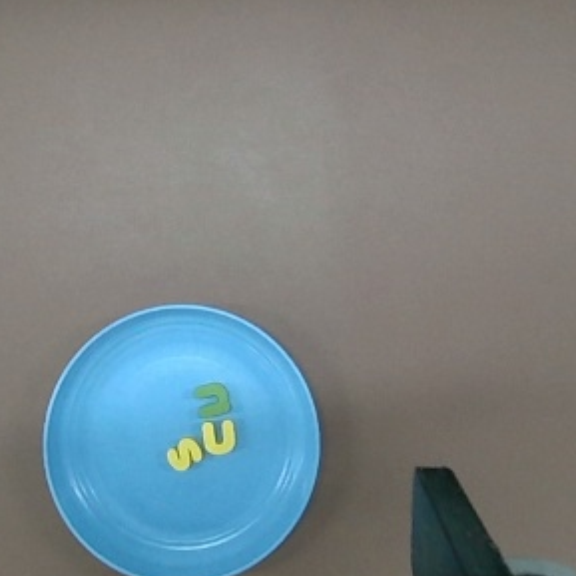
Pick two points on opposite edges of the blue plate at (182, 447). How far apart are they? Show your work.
Actual size ≈ 19.9 cm
Edge pixels: (44, 445), (319, 445)
Size in the image = 319 - 44 = 275 px
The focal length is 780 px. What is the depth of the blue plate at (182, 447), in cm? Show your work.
Distance from the camera = focal length * actual size / size in the image = 780 * 19.9 / 275 = 56.4 cm
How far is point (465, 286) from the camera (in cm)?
58.8
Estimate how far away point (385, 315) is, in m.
0.586
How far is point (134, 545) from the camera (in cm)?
55.8
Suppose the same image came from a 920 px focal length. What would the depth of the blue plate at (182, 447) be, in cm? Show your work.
Distance from the camera = focal length * actual size / size in the image = 920 * 19.9 / 275 = 66.6 cm
